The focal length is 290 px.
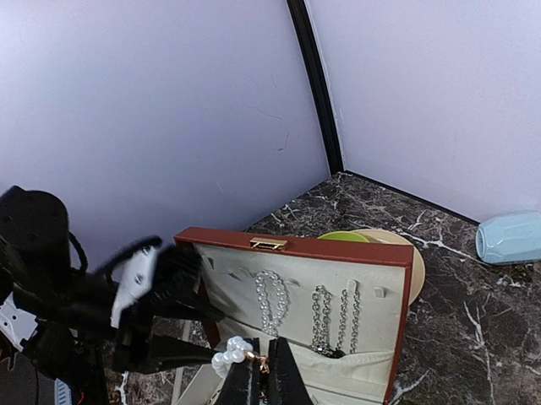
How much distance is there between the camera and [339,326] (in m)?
0.247

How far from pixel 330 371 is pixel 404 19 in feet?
1.804

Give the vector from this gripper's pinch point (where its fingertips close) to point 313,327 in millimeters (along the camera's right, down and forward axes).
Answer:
(49, 71, 173)

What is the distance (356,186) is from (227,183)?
1.003 ft

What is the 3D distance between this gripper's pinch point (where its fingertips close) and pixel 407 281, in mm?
142

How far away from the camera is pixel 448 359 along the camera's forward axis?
0.928 feet

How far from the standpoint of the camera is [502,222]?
1.108 feet

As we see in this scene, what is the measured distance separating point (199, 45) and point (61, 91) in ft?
0.944

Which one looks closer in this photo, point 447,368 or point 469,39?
point 447,368

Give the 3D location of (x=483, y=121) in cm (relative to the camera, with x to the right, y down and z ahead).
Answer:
(36.6, -13.6, 37.0)

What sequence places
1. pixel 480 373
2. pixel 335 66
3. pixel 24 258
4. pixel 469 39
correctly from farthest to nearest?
1. pixel 335 66
2. pixel 469 39
3. pixel 480 373
4. pixel 24 258

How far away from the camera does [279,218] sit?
0.659 metres

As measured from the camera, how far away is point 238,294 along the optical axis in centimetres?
30.4

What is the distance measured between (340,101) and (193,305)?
58.9 centimetres

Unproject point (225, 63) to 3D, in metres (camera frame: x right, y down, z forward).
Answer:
(-0.080, -0.297, 0.565)

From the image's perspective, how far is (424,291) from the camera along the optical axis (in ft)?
1.257

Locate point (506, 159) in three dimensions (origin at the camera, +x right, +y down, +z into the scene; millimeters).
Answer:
(405, -72, 360)

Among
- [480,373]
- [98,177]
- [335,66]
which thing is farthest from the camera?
[335,66]

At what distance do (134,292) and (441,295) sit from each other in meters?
0.409

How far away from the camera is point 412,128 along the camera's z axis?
0.518 m

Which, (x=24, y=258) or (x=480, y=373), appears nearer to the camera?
(x=24, y=258)

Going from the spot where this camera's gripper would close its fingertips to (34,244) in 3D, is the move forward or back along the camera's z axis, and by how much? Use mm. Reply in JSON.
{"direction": "forward", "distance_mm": 58}

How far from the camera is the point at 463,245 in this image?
42.2 cm

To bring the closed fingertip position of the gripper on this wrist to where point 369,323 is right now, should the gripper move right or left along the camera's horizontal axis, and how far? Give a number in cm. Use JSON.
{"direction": "right", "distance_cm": 9.2}

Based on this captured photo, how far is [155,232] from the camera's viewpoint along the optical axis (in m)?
0.607

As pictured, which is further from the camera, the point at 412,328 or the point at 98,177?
the point at 98,177

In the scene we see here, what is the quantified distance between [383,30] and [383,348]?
52.7 cm
